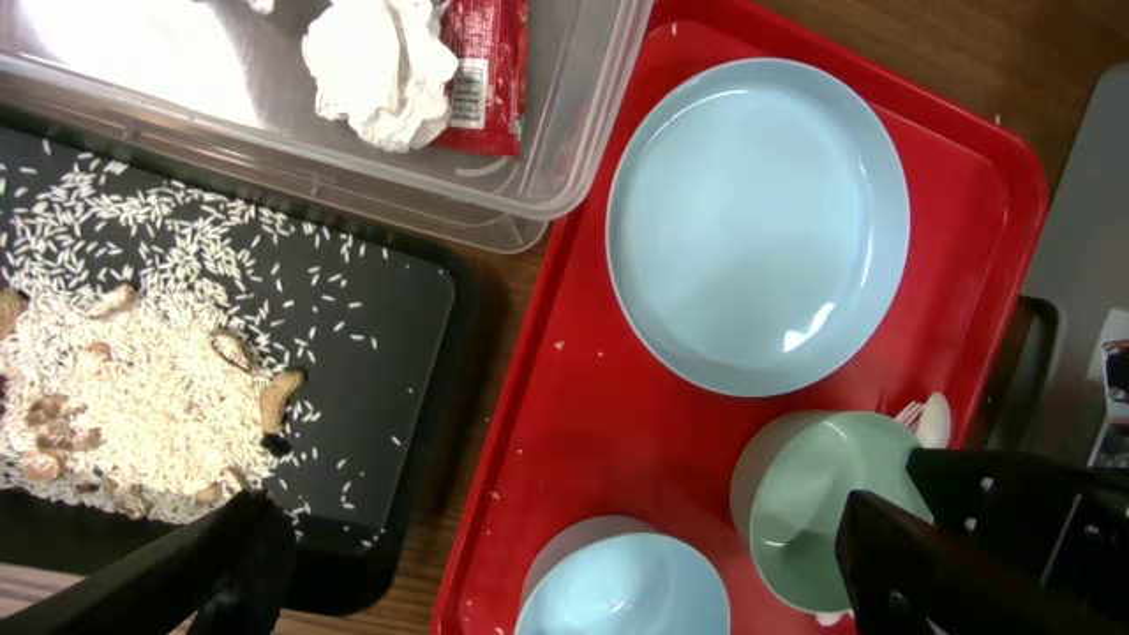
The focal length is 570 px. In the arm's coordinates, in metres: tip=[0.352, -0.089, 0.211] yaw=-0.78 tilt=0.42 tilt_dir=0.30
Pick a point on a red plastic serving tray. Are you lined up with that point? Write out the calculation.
Red plastic serving tray: pixel (618, 441)
Going straight down, the gripper lands at: (478, 345)
Offset right in the image ≈ 0.080 m
Offset up in the image ≈ -0.058 m
Image right, in the arm's axes = (cos(yaw), sin(yaw)) = (cos(-0.78), sin(-0.78)) = (0.711, -0.703)
Image up, in the arm's axes = (-sin(yaw), cos(yaw)) = (0.703, 0.711)
Move = offset right × image right + offset up × image up = 0.080 × (0.711, -0.703) + (-0.058) × (0.703, 0.711) = (0.016, -0.097) m
New position = tip + move = (0.352, -0.089) + (0.016, -0.097) = (0.368, -0.186) m
Length of the move = √(0.016² + (-0.097)²) = 0.098 m
Lined up (within 0.02 m)? 0.098 ≥ 0.02, so no
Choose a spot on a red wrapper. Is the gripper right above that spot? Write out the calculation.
Red wrapper: pixel (484, 25)
Going straight down, the gripper lands at: (478, 345)
Offset right in the image ≈ 0.001 m
Offset up in the image ≈ 0.158 m
Image right, in the arm's axes = (cos(yaw), sin(yaw)) = (cos(-0.78), sin(-0.78)) = (0.711, -0.703)
Image up, in the arm's axes = (-sin(yaw), cos(yaw)) = (0.703, 0.711)
Move = offset right × image right + offset up × image up = 0.001 × (0.711, -0.703) + 0.158 × (0.703, 0.711) = (0.112, 0.112) m
New position = tip + move = (0.352, -0.089) + (0.112, 0.112) = (0.464, 0.023) m
Length of the move = √(0.112² + 0.112²) = 0.158 m
Lined up (within 0.02 m)? 0.158 ≥ 0.02, so no
